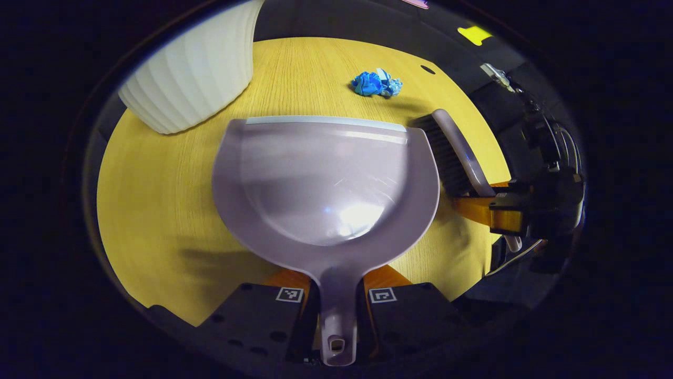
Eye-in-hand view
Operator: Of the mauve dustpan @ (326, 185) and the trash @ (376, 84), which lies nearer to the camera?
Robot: the mauve dustpan
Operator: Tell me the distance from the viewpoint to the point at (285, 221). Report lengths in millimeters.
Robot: about 143 mm
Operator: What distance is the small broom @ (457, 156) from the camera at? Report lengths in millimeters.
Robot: about 182 mm
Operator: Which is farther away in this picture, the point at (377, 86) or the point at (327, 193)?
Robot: the point at (377, 86)
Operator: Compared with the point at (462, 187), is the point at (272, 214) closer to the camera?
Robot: yes
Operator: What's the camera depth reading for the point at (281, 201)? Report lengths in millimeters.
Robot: about 147 mm
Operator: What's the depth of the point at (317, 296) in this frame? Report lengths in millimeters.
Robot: about 88 mm
